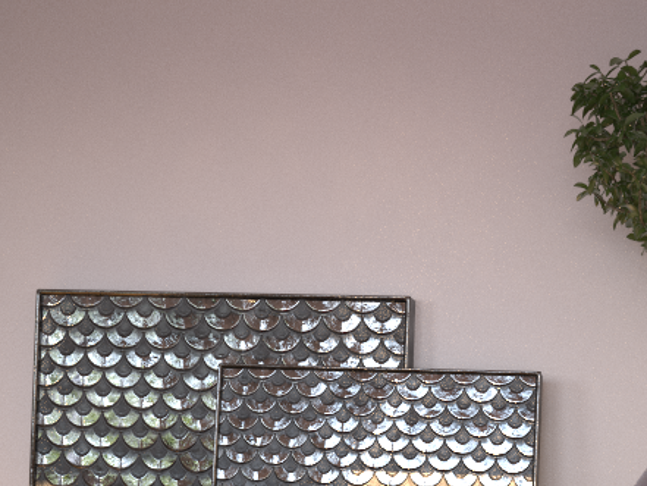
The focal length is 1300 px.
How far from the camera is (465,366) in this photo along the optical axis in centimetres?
415

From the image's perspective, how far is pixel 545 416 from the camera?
4072mm

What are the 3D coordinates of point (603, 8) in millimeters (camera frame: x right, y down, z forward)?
(882, -734, 4161)

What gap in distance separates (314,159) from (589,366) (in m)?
1.12

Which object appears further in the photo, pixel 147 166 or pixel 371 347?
pixel 147 166

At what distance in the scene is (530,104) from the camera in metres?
4.18

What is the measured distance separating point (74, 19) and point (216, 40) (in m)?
0.49

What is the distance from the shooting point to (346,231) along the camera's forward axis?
4288 mm

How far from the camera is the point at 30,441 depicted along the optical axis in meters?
4.48

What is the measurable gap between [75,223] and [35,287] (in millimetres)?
252

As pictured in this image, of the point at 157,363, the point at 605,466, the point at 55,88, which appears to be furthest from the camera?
the point at 55,88

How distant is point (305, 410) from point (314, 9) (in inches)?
51.3

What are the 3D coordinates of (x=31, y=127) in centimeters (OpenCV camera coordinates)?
(-97, -37, 458)

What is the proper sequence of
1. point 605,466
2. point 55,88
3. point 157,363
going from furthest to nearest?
point 55,88 → point 157,363 → point 605,466

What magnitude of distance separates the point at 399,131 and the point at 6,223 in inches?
54.0

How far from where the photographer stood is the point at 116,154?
4.50 metres

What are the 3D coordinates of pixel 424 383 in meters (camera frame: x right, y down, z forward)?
(0.31, 0.43, 4.01)

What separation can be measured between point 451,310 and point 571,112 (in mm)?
731

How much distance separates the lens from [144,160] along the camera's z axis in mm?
4474

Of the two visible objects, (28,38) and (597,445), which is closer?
(597,445)

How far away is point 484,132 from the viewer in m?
4.21

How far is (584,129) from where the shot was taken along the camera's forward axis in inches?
146

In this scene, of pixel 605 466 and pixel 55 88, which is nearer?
pixel 605 466
